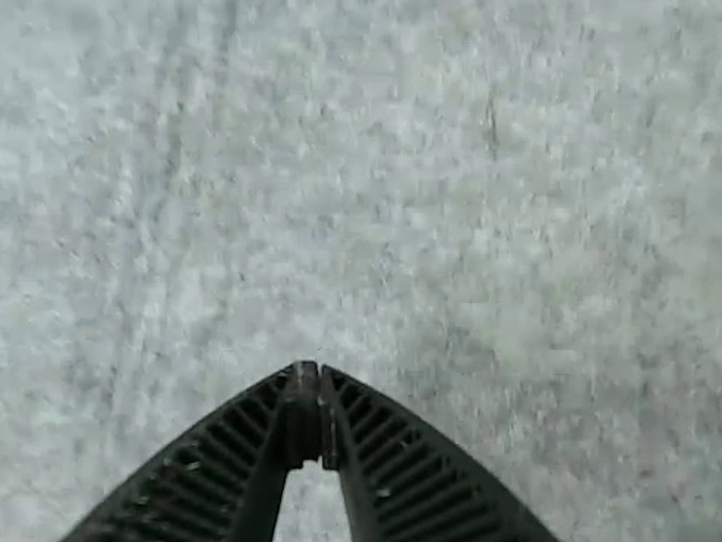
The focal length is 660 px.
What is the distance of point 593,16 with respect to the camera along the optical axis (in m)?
0.20

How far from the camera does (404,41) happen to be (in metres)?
0.20

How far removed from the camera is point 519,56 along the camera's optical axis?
19.6 cm

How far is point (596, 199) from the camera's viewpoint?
18.4 centimetres

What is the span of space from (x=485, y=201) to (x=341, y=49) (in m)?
0.07

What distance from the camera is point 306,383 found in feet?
0.41

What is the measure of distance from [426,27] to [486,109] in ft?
0.11

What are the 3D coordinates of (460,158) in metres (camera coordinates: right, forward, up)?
(0.029, 0.192, 0.032)

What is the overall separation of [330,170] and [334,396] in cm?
9.4

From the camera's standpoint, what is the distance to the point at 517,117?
0.19m

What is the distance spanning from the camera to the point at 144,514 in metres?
0.09

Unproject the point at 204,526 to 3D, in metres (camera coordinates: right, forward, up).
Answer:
(-0.020, 0.086, -0.033)

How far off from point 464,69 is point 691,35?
63 mm

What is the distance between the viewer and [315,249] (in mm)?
192

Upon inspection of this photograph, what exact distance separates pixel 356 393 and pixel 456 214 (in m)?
0.08

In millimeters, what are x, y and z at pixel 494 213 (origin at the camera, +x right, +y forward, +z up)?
(37, 187, 16)

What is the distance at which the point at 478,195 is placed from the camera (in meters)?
0.19

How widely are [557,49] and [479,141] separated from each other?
1.38 inches
